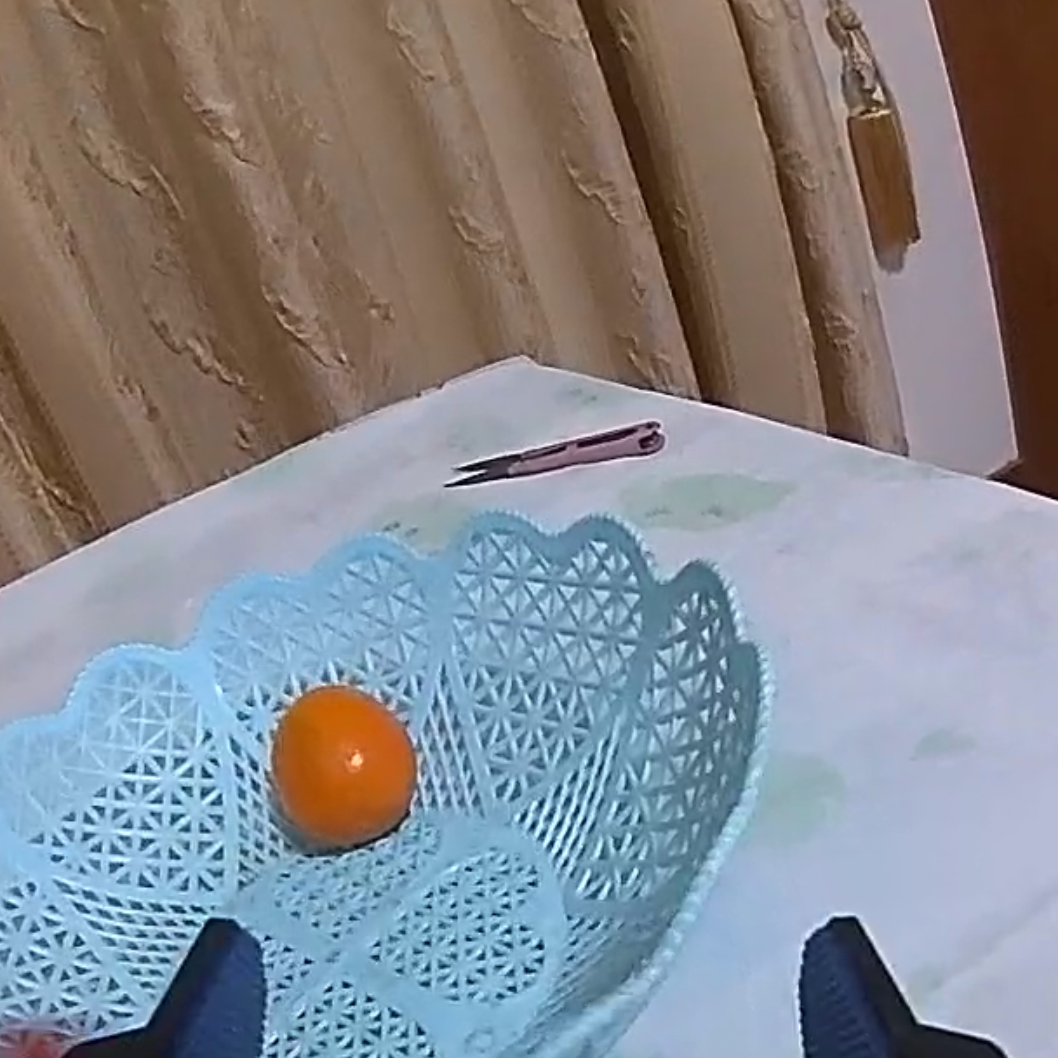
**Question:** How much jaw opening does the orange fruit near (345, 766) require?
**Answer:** 0.04 m

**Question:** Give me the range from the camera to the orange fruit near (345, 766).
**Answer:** 0.25 m

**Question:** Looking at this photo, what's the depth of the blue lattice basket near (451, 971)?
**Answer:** 0.22 m

